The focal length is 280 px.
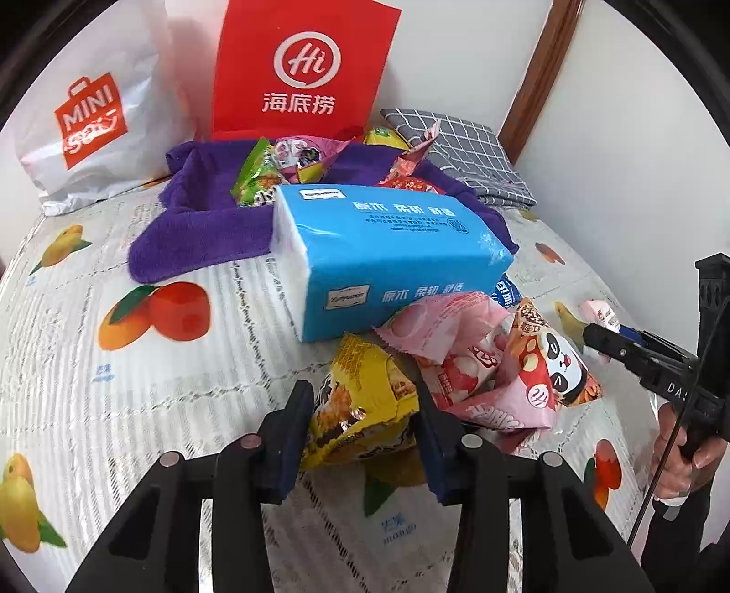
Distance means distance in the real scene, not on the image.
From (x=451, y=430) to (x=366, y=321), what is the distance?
9.2 cm

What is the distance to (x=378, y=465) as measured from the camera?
0.117 meters

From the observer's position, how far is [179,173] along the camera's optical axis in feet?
0.653

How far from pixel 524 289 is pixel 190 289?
1.001 ft

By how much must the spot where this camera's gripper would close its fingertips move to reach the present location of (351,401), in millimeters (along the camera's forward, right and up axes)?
(-34, -3, 5)

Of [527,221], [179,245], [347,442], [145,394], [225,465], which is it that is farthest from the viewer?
[527,221]

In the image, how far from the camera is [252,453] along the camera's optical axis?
7.0 centimetres

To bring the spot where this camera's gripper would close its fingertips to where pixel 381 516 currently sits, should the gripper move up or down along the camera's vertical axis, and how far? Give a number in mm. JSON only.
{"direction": "down", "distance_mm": 54}

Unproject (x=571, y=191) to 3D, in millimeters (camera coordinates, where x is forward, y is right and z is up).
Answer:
(490, 521, 306)

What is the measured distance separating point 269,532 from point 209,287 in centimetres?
14.8

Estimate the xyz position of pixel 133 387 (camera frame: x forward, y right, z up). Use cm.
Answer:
(11.0, -12.0, -3.8)

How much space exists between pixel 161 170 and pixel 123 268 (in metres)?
0.184

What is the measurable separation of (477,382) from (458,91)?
623mm

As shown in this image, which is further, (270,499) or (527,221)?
(527,221)

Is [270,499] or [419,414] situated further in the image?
[419,414]

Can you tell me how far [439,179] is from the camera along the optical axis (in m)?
0.350

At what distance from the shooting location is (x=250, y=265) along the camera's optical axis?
189 mm

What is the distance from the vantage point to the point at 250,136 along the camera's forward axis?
28.9 centimetres

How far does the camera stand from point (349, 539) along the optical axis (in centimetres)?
9.1

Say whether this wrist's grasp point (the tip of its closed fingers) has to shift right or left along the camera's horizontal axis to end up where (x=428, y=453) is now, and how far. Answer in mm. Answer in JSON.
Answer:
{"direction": "right", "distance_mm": 23}

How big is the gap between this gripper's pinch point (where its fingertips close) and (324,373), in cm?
2.6

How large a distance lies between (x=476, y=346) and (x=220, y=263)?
6.95 inches

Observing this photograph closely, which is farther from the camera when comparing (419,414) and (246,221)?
(246,221)

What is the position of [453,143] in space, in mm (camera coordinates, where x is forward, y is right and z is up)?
(455, 185, 342)

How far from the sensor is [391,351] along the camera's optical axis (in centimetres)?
16.4

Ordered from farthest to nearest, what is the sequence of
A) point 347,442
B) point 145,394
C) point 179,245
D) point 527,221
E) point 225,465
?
point 527,221 > point 179,245 > point 145,394 > point 347,442 > point 225,465

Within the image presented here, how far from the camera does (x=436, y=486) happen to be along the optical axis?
70mm
